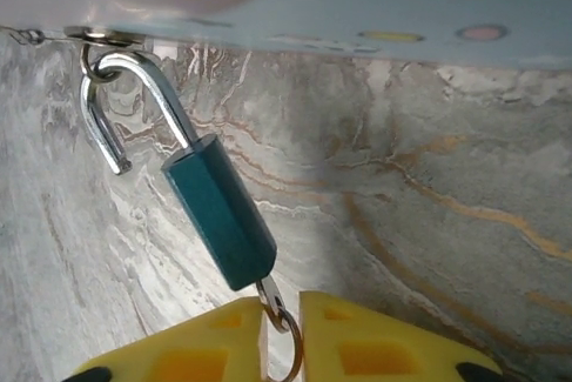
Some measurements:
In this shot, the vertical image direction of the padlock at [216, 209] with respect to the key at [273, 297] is up.
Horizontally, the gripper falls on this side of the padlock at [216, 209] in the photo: right
